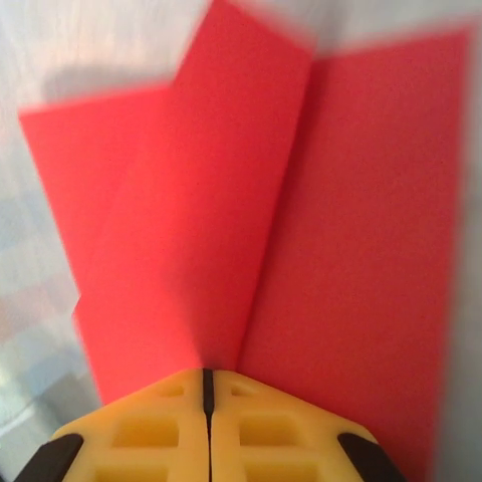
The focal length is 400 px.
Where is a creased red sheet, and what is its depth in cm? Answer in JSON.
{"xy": [346, 333], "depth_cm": 6.6}
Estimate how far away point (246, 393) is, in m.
0.078
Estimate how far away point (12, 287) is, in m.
0.172
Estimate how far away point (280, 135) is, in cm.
6.0
